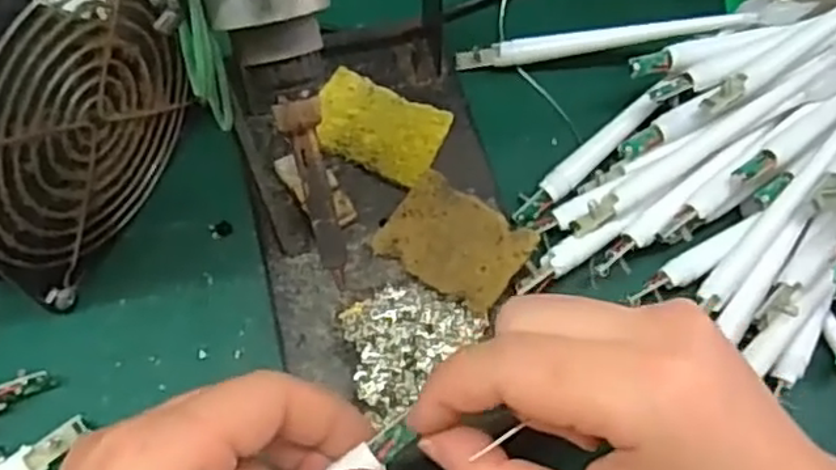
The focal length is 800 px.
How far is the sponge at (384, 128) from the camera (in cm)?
34.2
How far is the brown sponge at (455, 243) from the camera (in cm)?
31.7
